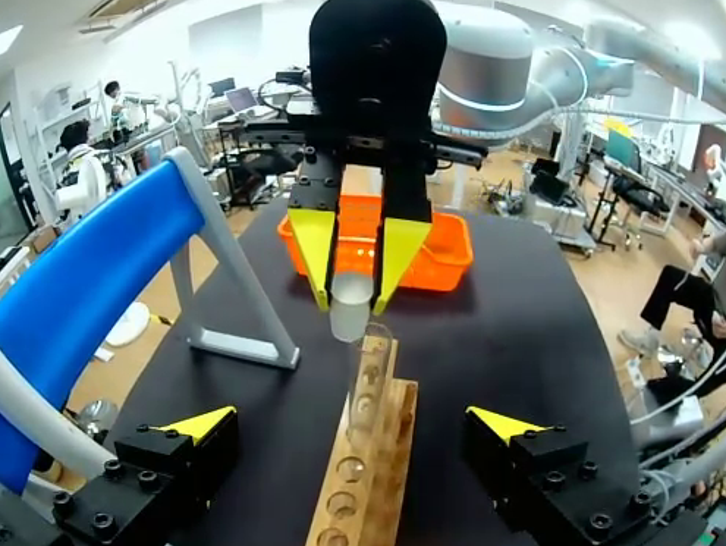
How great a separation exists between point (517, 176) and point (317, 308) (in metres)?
3.466

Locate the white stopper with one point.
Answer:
[349, 308]

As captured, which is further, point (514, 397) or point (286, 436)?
point (514, 397)

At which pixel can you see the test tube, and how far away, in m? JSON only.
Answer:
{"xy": [373, 372], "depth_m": 0.271}

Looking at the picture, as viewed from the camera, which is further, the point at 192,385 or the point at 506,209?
the point at 506,209

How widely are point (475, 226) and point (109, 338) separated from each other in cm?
184.3

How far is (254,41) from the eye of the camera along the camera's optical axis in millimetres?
4041

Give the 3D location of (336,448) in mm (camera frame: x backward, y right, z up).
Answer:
(-213, -19, -135)

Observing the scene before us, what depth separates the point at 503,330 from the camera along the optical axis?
41.8 centimetres

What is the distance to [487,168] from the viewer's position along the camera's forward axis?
331.0 centimetres

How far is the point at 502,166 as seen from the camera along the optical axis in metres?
3.398

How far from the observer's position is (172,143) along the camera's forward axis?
3.232 metres

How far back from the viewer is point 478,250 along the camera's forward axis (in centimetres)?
57.9

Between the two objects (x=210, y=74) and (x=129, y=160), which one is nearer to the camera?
(x=129, y=160)

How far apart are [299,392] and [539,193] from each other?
2232mm

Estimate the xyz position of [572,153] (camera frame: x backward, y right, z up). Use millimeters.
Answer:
(-1890, 1626, 959)

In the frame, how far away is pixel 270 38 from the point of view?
4.003 metres

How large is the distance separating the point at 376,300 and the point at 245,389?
0.261 m

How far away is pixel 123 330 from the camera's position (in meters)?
1.333
